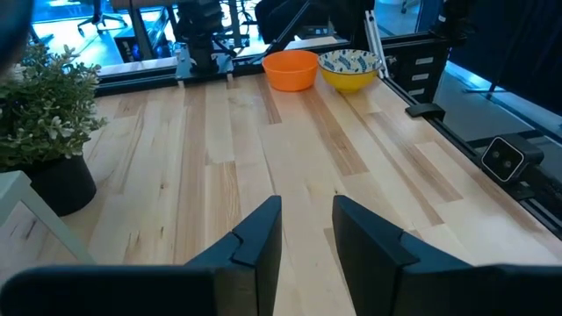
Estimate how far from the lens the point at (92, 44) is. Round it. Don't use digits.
one hundred thirty-five inches
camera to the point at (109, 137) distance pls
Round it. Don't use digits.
nineteen inches
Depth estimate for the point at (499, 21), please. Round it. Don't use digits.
eighty inches
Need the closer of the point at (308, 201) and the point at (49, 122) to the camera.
the point at (49, 122)
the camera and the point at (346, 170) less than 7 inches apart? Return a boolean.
false
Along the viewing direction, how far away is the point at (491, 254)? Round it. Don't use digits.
eleven inches
